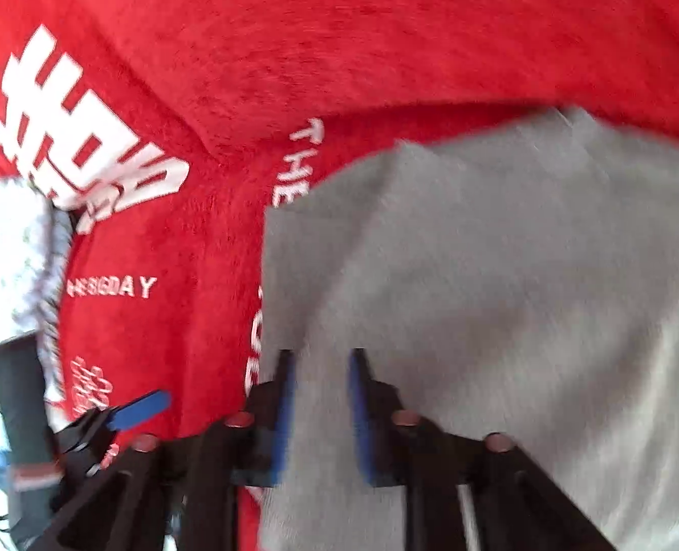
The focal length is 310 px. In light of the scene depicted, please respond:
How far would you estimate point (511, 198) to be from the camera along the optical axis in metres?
0.14

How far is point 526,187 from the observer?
0.14 meters

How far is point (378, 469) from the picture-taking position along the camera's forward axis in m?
0.07

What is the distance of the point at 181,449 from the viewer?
6.7 cm

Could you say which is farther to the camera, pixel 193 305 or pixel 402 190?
pixel 193 305

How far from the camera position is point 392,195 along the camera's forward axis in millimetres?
162

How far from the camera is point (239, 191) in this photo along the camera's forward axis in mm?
269

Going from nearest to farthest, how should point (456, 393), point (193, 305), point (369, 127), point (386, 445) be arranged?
point (386, 445)
point (456, 393)
point (369, 127)
point (193, 305)

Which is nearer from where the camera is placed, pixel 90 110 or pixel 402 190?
pixel 402 190

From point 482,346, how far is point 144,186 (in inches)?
17.85

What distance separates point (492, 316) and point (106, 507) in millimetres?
150

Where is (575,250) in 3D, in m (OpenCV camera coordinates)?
(0.113, -0.012, 0.117)

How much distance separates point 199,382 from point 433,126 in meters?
0.28

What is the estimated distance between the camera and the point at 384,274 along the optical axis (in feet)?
0.50

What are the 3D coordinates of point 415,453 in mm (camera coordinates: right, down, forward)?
(19, 43, 65)

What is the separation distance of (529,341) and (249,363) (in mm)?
177

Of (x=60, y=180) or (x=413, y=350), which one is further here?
(x=60, y=180)

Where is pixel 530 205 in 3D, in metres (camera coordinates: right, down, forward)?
(0.098, -0.036, 0.136)

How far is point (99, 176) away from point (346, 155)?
350mm

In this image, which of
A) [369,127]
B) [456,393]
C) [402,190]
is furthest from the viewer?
[369,127]

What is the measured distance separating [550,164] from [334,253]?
13.7 cm

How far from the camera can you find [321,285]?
0.542ft

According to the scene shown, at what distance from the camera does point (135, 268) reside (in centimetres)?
33.6
